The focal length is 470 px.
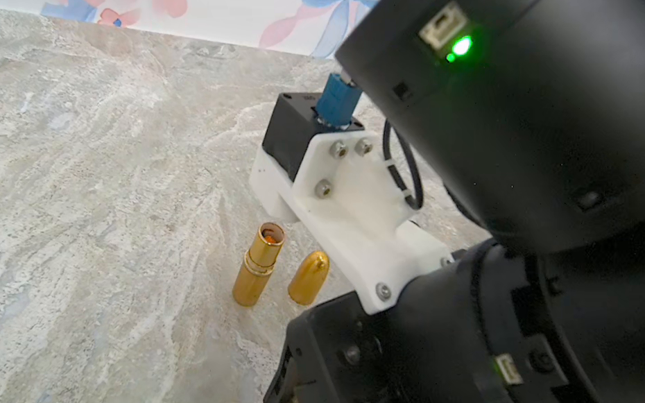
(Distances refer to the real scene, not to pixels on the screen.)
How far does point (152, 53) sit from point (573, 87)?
43.1 centimetres

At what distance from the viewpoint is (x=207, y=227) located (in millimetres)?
328

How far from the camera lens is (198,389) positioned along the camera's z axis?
252 mm

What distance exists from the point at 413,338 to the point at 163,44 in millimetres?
404

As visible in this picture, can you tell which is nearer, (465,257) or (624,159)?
(624,159)

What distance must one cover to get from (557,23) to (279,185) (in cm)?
12.8

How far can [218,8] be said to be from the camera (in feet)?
1.63

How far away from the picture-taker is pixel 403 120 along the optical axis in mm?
94

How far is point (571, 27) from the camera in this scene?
7.6 cm

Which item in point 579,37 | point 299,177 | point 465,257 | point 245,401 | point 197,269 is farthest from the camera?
point 197,269

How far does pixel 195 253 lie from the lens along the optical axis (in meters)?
0.31

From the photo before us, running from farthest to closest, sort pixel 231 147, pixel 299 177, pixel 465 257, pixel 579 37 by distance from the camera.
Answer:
1. pixel 231 147
2. pixel 299 177
3. pixel 465 257
4. pixel 579 37

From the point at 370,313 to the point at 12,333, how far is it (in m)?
0.20

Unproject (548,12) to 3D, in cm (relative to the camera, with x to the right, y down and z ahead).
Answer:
(3.4, -2.7, 7.6)

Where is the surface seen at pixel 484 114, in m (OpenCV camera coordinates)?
(0.027, -0.014, 0.084)

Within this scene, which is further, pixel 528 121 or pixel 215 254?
pixel 215 254

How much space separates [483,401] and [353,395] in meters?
0.04

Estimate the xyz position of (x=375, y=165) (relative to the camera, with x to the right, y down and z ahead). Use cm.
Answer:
(2.0, -1.4, 19.6)

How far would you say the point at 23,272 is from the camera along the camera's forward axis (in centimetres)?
25.3

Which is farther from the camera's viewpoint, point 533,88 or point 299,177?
point 299,177

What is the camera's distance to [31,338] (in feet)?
0.77

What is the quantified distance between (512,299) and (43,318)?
0.24 metres

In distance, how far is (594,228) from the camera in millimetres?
89
